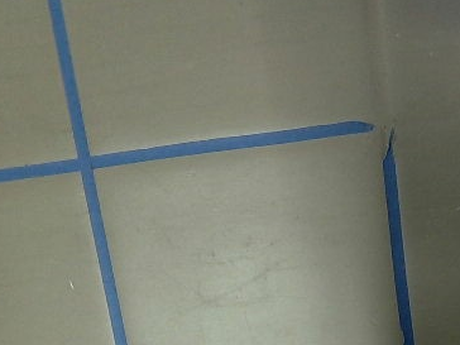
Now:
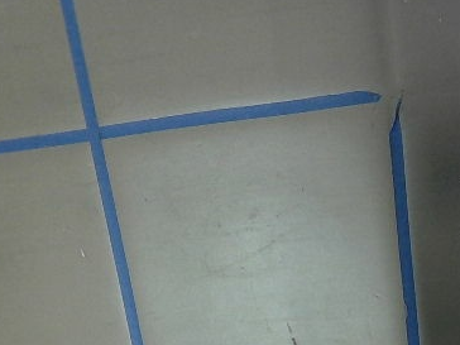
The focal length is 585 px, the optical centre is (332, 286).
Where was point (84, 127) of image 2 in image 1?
[74, 156]
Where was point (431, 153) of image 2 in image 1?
[425, 181]
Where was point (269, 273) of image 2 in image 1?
[265, 302]
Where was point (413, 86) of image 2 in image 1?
[406, 116]
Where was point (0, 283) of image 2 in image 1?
out of view
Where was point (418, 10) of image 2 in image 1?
[410, 43]
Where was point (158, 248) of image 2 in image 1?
[150, 278]
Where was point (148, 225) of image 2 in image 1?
[140, 255]
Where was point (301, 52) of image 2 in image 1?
[296, 83]
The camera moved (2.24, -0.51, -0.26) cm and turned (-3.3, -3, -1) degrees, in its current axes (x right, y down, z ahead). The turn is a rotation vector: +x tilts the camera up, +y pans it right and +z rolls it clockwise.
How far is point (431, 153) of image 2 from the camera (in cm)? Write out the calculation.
In image 1: (425, 181)
Lens distortion: small
With the camera's turn undone = (425, 181) rotated by (3.3, 3, 1) degrees = (460, 147)
Shift in x = 460 − 431 = 29 px
Pixels from centre = 460 − 332 = 128 px
Depth = (focal length × move right − pixels from centre × move ahead) ÷ shift = (585 × 2.24 − 128 × (-0.26)) ÷ 29 = (1310.4 − (-33.28)) ÷ 29 = 1343.68 ÷ 29 = 46.3 cm
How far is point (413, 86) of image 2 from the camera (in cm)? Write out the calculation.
In image 1: (406, 116)
Lens distortion: small
With the camera's turn undone = (406, 116) rotated by (3.3, 3, 1) degrees = (442, 79)
Shift in x = 442 − 413 = 29 px
Pixels from centre = 442 − 332 = 110 px
Depth = (focal length × move right − pixels from centre × move ahead) ÷ shift = (585 × 2.24 − 110 × (-0.26)) ÷ 29 = (1310.4 − (-28.6)) ÷ 29 = 1339 ÷ 29 = 46.2 cm
